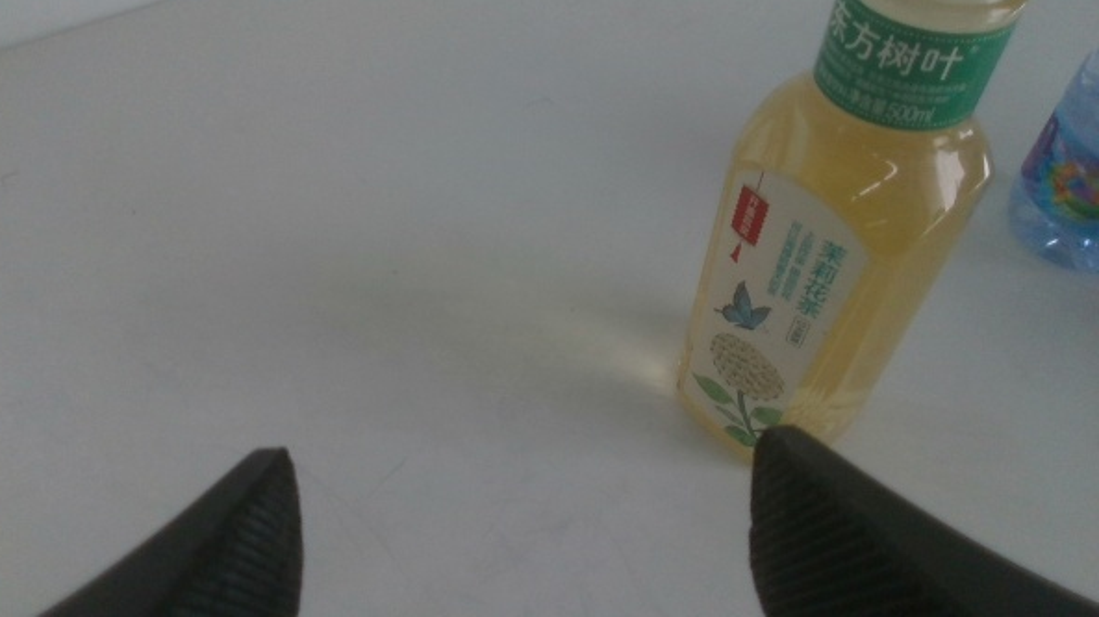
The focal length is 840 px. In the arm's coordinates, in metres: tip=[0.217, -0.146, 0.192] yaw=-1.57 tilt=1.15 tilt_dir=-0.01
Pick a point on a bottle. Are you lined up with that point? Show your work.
Bottle: pixel (862, 163)
Where the gripper would land if lowered straight down: below the picture
Error right in the picture ≈ 0.083 m
Error up in the picture ≈ 0.099 m
Picture right, in the arm's axes = (cos(yaw), sin(yaw)) = (cos(-1.57), sin(-1.57)) = (0.001, -1.000)
Picture up, in the arm's axes = (-sin(yaw), cos(yaw)) = (1.000, 0.001)
Move = error right × picture right + error up × picture up = 0.083 × (0.001, -1.000) + 0.099 × (1.000, 0.001) = (0.099, -0.083) m
Target = tip + move = (0.217, -0.146) + (0.099, -0.083) = (0.316, -0.229) m
Distance to move = √(0.099² + (-0.083)²) = 0.129 m
Lined up (within 0.02 m)? 0.129 ≥ 0.02, so no
